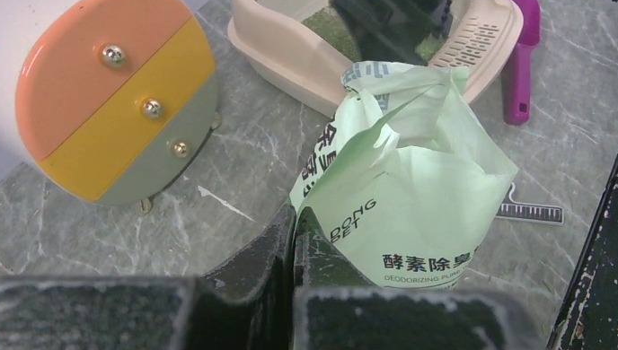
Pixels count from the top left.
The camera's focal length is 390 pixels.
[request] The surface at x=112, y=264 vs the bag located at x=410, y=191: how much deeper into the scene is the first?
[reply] 29.3 centimeters
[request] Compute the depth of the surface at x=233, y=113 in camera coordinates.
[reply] 57.9 centimeters
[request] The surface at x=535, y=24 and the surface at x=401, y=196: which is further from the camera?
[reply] the surface at x=535, y=24
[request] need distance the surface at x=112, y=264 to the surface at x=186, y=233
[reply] 9.6 centimeters
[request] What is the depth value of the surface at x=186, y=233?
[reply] 48.8 centimeters
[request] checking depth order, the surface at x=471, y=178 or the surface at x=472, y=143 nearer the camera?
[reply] the surface at x=471, y=178
